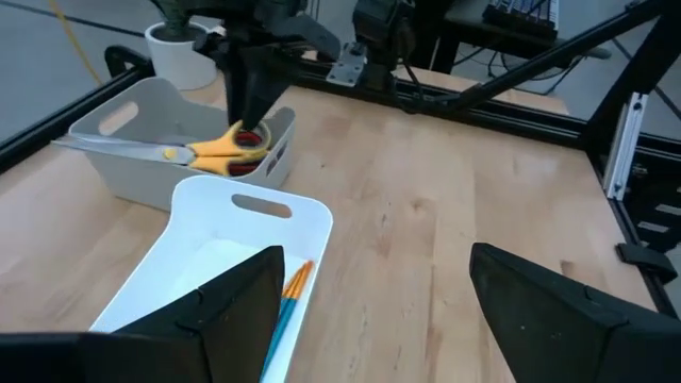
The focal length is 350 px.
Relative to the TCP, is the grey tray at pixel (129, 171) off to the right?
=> No
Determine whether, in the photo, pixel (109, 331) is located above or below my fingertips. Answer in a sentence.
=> In the photo, pixel (109, 331) is below the fingertips.
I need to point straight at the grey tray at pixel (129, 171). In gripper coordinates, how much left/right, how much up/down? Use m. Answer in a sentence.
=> Aligning the claw with the grey tray at pixel (129, 171) in gripper coordinates takes 0.223 meters to the left and 0.039 meters down.
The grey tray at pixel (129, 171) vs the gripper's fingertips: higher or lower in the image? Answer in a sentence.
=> In the image, the grey tray at pixel (129, 171) appears higher than the gripper's fingertips.
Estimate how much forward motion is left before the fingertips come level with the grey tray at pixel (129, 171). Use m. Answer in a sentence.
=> Along where the gripper points, the separation between its tips and the grey tray at pixel (129, 171) is 0.229 meters.
